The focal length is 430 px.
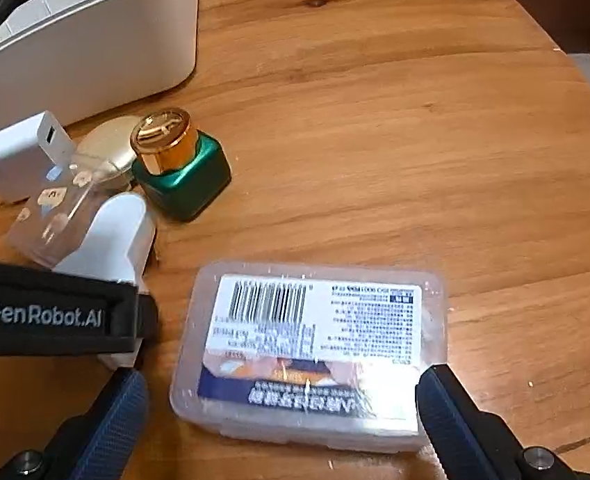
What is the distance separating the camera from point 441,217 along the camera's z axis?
183mm

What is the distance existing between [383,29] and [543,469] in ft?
0.906

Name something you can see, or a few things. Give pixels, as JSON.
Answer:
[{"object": "clear labelled box", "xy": [313, 351]}]

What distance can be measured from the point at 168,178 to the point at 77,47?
11.5 centimetres

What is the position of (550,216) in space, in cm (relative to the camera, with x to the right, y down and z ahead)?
(11.9, -1.2, 17.5)

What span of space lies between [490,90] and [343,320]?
0.175 meters

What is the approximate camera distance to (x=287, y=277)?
14.3cm

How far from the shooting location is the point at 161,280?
18.9 cm

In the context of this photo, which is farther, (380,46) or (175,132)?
(380,46)

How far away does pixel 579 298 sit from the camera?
0.500ft

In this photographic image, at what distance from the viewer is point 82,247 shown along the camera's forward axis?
16.7 cm

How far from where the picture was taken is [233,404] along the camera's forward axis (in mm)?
126

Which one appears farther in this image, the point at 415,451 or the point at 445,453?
the point at 415,451

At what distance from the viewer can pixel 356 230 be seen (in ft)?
0.612

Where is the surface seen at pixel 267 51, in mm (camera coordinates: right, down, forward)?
(-18, -127, 270)

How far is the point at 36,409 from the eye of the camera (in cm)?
16.2

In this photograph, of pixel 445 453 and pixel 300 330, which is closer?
pixel 445 453

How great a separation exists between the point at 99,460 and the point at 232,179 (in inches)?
6.21
